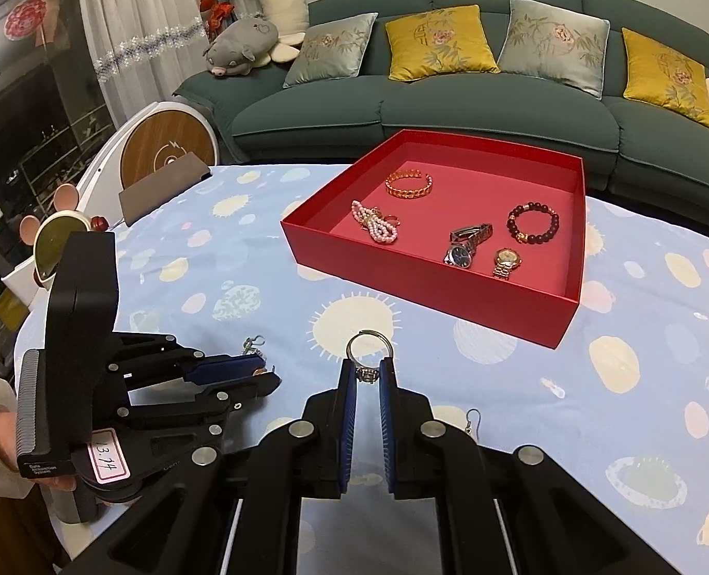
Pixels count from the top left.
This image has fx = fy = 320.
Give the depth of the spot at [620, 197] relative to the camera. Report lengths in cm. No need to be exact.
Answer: The spot at [620, 197] sits about 69 cm away.
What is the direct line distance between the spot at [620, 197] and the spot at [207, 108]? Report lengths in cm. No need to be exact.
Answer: Looks like 162 cm.
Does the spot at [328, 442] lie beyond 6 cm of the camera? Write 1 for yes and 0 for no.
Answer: 1
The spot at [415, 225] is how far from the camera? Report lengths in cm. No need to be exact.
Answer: About 31 cm from the camera.
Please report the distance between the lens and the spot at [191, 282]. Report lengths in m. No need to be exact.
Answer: Close to 0.32 m.
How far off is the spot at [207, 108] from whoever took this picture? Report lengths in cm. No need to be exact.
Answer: I'd say 113 cm.
